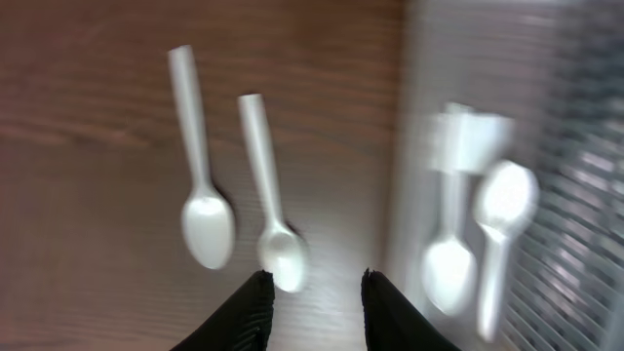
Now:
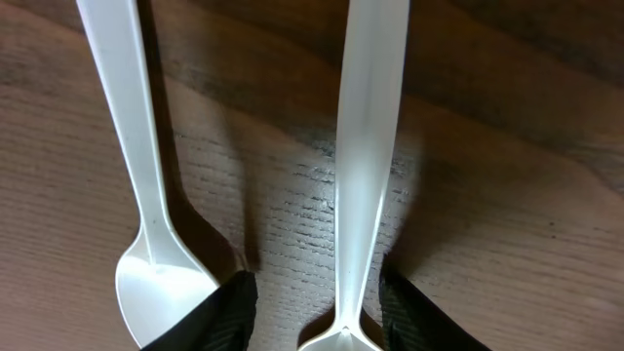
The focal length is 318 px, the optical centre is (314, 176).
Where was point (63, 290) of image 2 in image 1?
[151, 245]
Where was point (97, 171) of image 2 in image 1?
[176, 173]
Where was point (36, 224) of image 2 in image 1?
[148, 205]
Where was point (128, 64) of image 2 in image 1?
[190, 134]
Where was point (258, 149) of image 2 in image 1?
[227, 152]
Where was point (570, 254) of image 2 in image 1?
[334, 168]
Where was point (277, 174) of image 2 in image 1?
[234, 159]
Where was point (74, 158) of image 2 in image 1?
[169, 169]
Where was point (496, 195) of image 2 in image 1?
[299, 151]
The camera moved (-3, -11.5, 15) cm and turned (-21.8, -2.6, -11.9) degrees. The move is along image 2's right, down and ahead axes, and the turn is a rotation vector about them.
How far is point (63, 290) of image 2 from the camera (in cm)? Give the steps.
Match in image 1: (151, 245)
Lens distortion: small
Without the rotation = (151, 245) rotated by (21.8, 2.6, 11.9) degrees = (169, 90)
Shift in y = 90 - 290 = -200 px
Pixels from centre = 90 - 176 = -86 px
Depth = (focal length · move down - pixels from centre · move ahead) / shift = (318 · (-11.5) - (-86) · 15) / (-200) = (-3657 - (-1290)) / (-200) = -2367 / (-200) = 11.8 cm
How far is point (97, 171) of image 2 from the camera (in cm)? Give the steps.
Match in image 1: (176, 173)
Lens distortion: small
Without the rotation = (176, 173) rotated by (21.8, 2.6, 11.9) degrees = (197, 17)
Shift in y = 17 - 171 = -154 px
Pixels from centre = 17 - 176 = -159 px
Depth = (focal length · move down - pixels from centre · move ahead) / shift = (318 · (-11.5) - (-159) · 15) / (-154) = (-3657 - (-2385)) / (-154) = -1272 / (-154) = 8.3 cm
